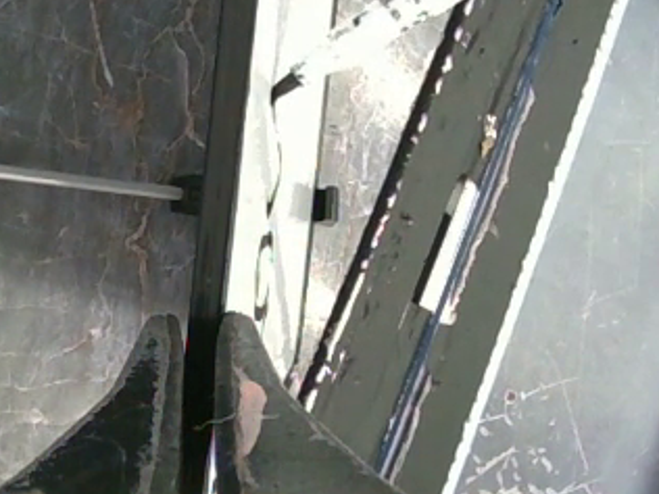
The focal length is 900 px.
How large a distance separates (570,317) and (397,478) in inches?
6.57

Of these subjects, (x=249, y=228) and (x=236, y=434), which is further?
(x=249, y=228)

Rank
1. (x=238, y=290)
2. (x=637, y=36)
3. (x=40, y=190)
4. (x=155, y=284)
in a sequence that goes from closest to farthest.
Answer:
(x=238, y=290), (x=40, y=190), (x=155, y=284), (x=637, y=36)

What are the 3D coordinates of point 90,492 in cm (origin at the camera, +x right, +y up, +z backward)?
(-2.1, -2.2, -7.7)

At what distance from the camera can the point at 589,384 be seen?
0.575 m

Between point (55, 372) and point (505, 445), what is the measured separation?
290 millimetres

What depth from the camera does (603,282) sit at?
1.892 ft

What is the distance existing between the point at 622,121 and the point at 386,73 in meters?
0.222

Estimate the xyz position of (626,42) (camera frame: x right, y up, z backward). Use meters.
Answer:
(0.176, 0.123, -0.566)

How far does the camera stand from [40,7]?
282 millimetres

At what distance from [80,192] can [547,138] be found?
0.293 metres

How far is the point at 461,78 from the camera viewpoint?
1.485ft

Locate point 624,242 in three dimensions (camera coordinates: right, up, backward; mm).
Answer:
(181, 3, -590)

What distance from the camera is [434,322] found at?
45.4cm

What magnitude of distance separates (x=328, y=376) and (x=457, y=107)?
148 mm

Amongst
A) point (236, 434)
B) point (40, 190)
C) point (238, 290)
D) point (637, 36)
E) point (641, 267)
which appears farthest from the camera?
point (641, 267)

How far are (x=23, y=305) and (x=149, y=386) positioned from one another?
199mm

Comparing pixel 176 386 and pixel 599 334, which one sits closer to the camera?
pixel 176 386

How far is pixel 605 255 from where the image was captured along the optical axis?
22.67 inches

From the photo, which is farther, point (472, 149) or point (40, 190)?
point (472, 149)

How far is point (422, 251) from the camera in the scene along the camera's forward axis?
17.51 inches

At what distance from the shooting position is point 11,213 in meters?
0.283

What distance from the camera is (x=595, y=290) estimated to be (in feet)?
1.866
